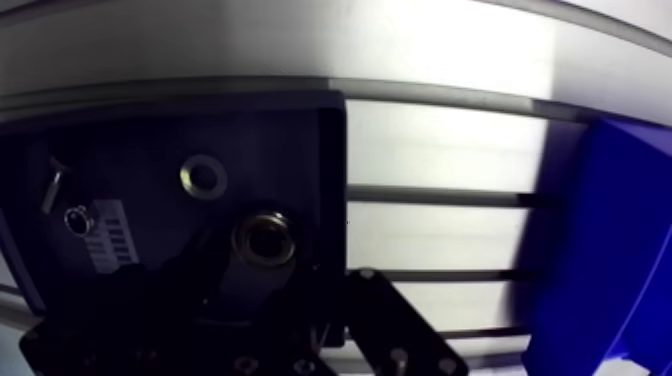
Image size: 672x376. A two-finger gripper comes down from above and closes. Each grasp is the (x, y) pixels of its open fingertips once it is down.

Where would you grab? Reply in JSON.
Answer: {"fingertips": [[63, 240], [114, 183]]}

